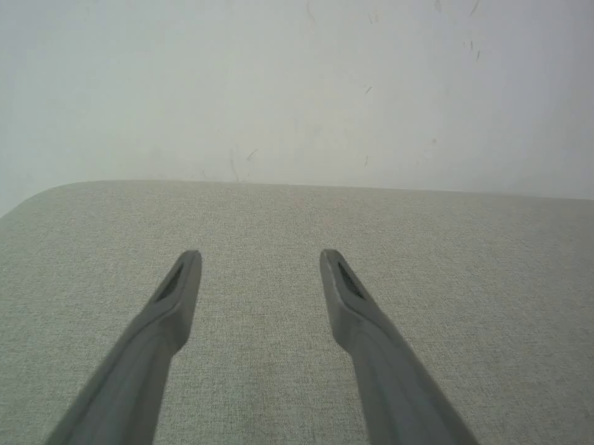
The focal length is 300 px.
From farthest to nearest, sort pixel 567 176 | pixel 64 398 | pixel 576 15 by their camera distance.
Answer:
pixel 567 176 > pixel 576 15 > pixel 64 398

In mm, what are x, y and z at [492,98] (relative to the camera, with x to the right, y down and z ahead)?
(360, -229, 576)

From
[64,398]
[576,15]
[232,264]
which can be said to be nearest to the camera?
[64,398]

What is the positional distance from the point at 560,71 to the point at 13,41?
3.049 feet

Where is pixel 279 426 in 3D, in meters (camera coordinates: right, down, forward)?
(-0.010, 0.112, 0.168)

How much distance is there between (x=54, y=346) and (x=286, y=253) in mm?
188

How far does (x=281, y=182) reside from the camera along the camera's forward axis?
24.29 inches

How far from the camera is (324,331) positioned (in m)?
0.218

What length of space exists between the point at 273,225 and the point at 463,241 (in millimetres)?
191

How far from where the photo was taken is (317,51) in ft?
1.606

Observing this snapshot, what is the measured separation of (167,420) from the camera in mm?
165

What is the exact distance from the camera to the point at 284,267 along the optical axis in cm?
26.8

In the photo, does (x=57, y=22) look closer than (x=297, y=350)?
No

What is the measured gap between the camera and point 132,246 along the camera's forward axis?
28.4 centimetres

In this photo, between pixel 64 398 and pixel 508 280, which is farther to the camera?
pixel 508 280

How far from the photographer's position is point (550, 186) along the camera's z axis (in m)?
0.712

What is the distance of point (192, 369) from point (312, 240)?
0.158 metres

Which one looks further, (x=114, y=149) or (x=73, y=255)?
(x=114, y=149)

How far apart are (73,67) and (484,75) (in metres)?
0.698

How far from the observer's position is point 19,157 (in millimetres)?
519

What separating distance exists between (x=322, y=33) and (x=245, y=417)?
0.514 meters

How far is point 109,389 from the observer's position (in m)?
0.056

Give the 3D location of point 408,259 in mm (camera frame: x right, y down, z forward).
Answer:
(99, 34, 284)
